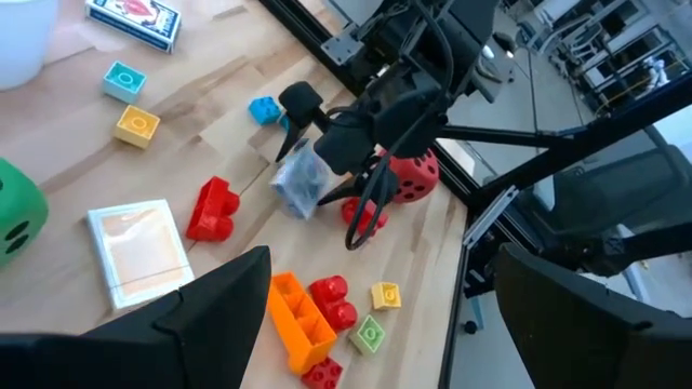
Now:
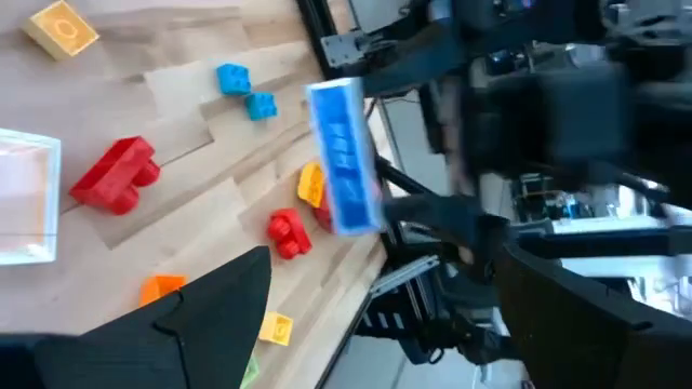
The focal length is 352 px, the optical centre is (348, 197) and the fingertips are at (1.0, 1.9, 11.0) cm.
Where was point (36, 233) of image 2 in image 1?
[176, 268]
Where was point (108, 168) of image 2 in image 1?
[202, 207]
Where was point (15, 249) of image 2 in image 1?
[167, 281]
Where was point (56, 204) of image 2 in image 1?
[181, 245]
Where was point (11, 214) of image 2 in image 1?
[157, 259]
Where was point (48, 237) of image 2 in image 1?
[184, 268]
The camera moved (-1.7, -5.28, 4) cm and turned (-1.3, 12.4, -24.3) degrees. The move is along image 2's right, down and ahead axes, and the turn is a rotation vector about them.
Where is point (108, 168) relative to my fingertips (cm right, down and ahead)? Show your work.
Same point in image 1: (202, 207)
Lens distortion: small
Without the rotation = (202, 207) rotated by (1.3, -12.4, 24.3) degrees = (116, 114)
Parallax in y = 114 − 168 = -54 px
Pixels from centre = 114 − 197 = -83 px
Depth = (focal length × move down − pixels from centre × move ahead) / parallax = (352 × (-5.28) − (-83) × 4) / (-54) = (-1858.56 − (-332)) / (-54) = -1526.56 / (-54) = 28.3 cm
Right of the camera ≈ -19.6 cm
Down from the camera ≈ -2.4 cm
Offset = (right, down, depth) − fingertips = (-19.6, -2.4, 28.3) − (1.0, 1.9, 11.0) = (-20.6, -4.3, 17.3) cm
Is that point where the fingertips would close? no
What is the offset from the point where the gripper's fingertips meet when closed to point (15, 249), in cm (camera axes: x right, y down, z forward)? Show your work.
Same point in image 1: (167, 281)
Lens distortion: small
Without the rotation = (167, 281) rotated by (1.3, -12.4, 24.3) degrees = (38, 173)
Parallax in y = 173 − 249 = -76 px
Pixels from centre = 173 − 197 = -24 px
Depth = (focal length × move down − pixels from centre × move ahead) / parallax = (352 × (-5.28) − (-24) × 4) / (-76) = (-1858.56 − (-96)) / (-76) = -1762.56 / (-76) = 23.2 cm
Right of the camera ≈ -22.3 cm
Down from the camera ≈ 3.4 cm
Offset = (right, down, depth) − fingertips = (-22.3, 3.4, 23.2) − (1.0, 1.9, 11.0) = (-23.3, 1.5, 12.2) cm
Is that point where the fingertips would close? no
